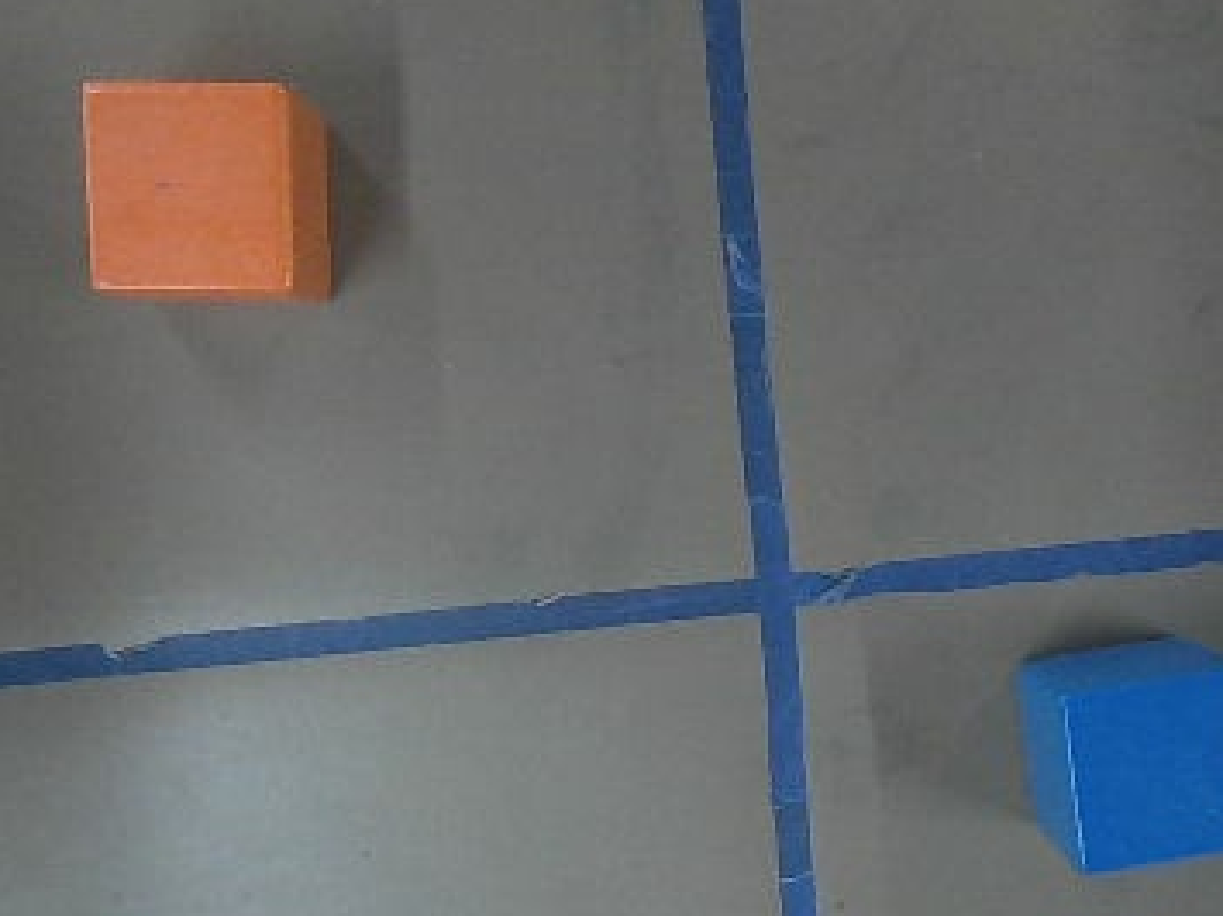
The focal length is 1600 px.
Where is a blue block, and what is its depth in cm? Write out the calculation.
Pixel: (1145, 724)
Edge pixels: (1126, 644), (1161, 861)
Apparent size = √((1161 - 1126)² + (861 - 644)²) = 220 px
True size ≈ 6.1 cm
Distance = focal length × true size / apparent size = 1600 × 6.1 / 220 = 44.4 cm
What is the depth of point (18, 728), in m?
0.458
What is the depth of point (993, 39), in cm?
42.4
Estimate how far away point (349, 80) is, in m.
0.425
